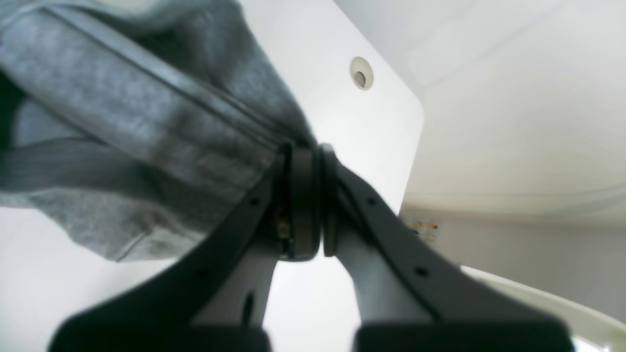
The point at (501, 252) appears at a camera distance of 1227 mm.
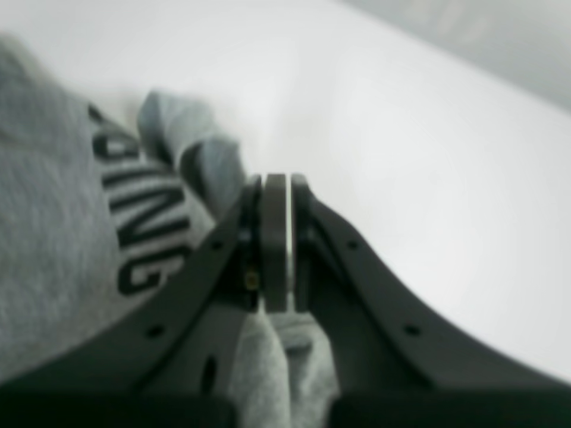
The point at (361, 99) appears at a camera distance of 297 mm.
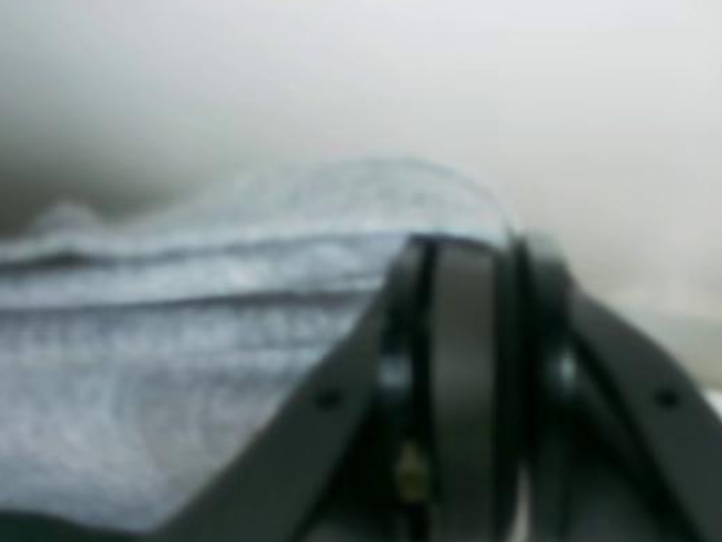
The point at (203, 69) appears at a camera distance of 568 mm.
